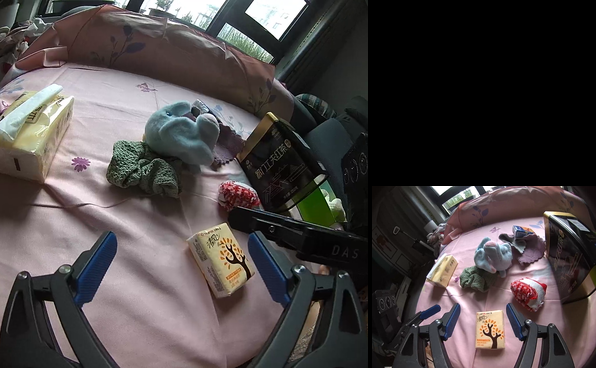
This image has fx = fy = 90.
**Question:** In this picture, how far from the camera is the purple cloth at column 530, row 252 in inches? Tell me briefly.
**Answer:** That's 8.0 in.

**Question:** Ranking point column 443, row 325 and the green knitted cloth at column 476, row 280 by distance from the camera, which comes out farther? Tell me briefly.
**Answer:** Looks like the green knitted cloth at column 476, row 280.

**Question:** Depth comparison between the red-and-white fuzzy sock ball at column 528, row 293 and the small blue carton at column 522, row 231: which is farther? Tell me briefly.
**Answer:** The small blue carton is further away.

